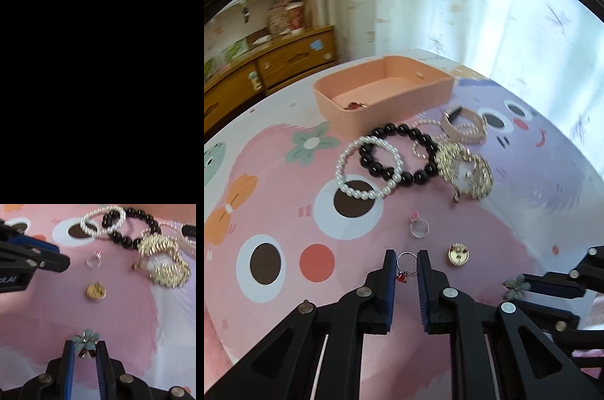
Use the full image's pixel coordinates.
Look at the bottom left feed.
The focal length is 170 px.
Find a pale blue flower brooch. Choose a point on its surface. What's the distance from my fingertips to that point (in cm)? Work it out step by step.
Where the fingertips would meet: at (86, 348), depth: about 12.9 cm
Pale blue flower brooch: at (86, 342), depth: about 12.5 cm
Forward = object depth - fingertip depth = 12.5 - 12.9 = -0.4 cm
Right of the fingertips: about 0.0 cm
Down from the fingertips: about -0.6 cm
Straight-line distance = sqrt(forward^2 + right^2 + down^2) = sqrt((-0.4)^2 + 0.0^2 + (-0.6)^2) = 0.7 cm
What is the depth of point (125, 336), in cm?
14.9
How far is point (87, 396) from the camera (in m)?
0.126
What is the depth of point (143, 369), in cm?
13.3
